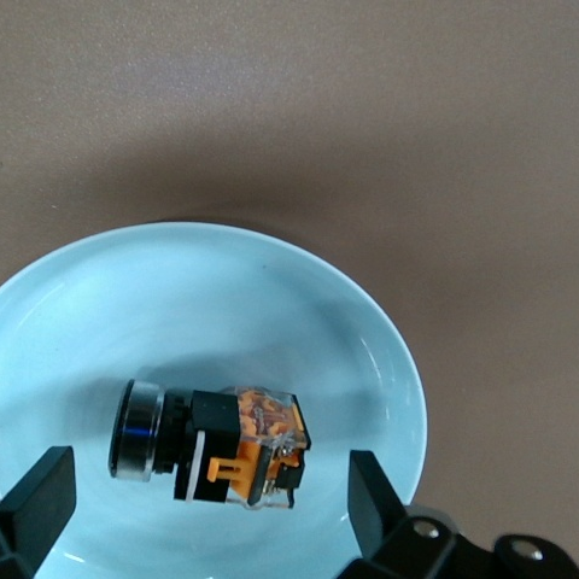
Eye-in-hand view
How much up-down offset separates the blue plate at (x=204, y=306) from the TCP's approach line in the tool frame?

up 5.2 centimetres

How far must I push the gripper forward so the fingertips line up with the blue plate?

2.0 centimetres

